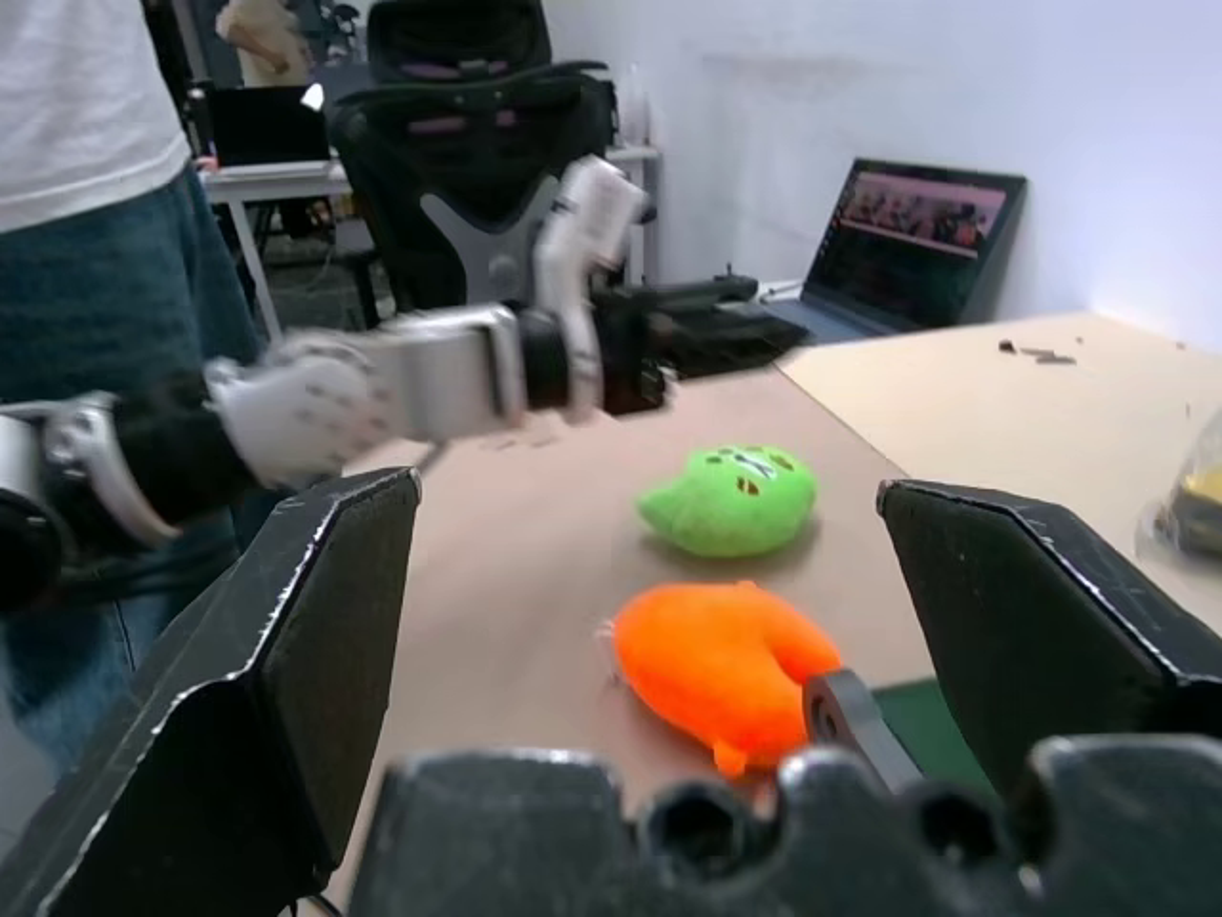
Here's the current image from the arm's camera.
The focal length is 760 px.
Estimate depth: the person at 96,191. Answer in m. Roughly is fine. 0.58
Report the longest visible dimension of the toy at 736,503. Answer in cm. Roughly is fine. 10
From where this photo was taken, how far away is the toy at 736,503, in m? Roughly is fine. 0.41
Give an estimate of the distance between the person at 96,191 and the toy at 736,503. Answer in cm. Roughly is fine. 54
